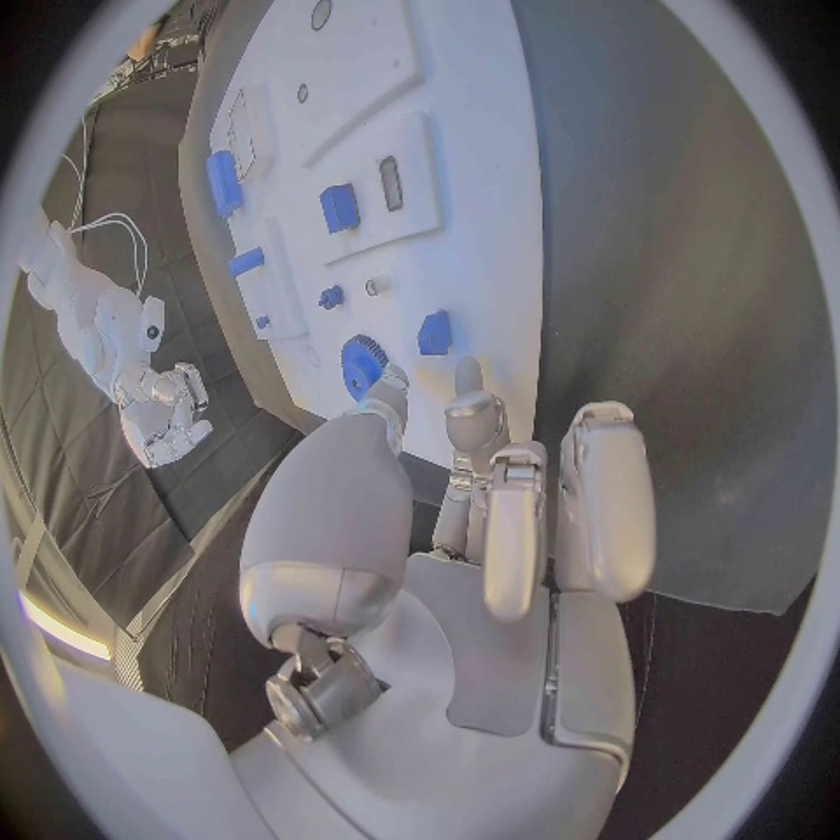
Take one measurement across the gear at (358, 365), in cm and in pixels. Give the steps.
Physical size: about 4.4 cm
Opposite edges: (345, 382), (377, 343)
Size in pixels = sqrt((377 - 345)^2 + (382 - 343)^2) = 50 px
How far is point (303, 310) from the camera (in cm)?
22.6
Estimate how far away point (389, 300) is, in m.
0.160
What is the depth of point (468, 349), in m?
0.145
